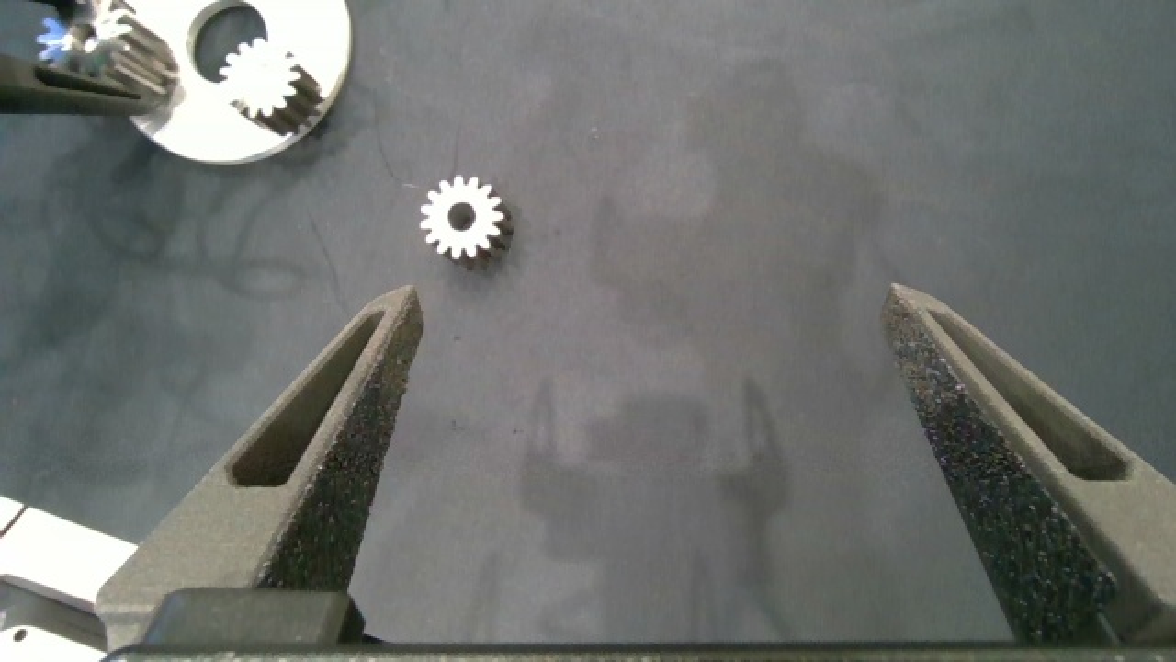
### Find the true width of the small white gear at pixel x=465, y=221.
I'd put it at 3.9cm.

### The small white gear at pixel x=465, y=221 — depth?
Depth: 30.9cm.

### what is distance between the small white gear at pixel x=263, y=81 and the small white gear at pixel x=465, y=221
Roughly 12.5cm in a straight line.

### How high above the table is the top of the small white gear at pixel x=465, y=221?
It reaches 2.6cm.

